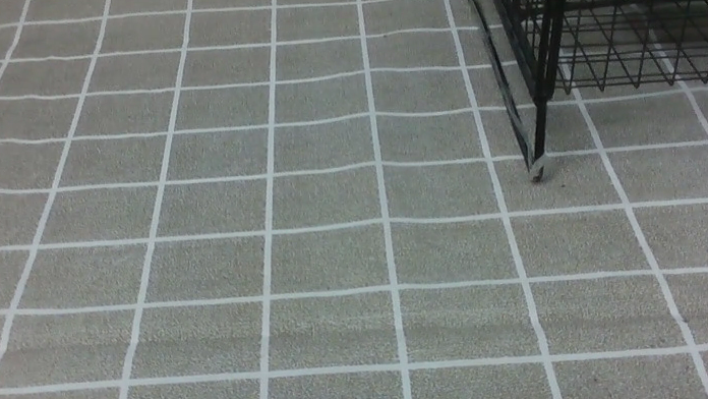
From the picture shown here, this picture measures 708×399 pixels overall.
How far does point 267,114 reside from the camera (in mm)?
467

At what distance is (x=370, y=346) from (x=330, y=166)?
0.117 meters

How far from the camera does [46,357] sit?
1.116ft

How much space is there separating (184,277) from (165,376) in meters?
0.054

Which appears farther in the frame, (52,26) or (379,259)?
(52,26)

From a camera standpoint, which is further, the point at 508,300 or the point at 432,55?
the point at 432,55

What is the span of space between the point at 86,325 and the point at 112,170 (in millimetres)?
104

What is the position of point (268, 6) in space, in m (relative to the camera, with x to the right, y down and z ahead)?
(-0.052, -0.115, 0.560)

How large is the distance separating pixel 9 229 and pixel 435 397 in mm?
209

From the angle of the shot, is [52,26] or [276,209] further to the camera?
[52,26]

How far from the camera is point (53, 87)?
1.642 feet

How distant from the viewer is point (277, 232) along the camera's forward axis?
393mm

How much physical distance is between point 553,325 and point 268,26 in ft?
0.908

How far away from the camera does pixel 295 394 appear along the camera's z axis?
1.052ft

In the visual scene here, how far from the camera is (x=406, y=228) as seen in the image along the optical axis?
39.1 cm

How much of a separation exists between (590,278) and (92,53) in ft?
1.031

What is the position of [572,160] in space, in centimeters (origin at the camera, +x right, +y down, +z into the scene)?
(9.8, -1.7, 42.1)

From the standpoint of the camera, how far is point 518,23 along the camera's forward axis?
0.448 meters

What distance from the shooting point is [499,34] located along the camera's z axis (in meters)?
0.516

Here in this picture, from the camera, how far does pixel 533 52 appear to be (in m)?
0.424

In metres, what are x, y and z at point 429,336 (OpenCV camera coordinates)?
(0.028, 0.051, 0.340)
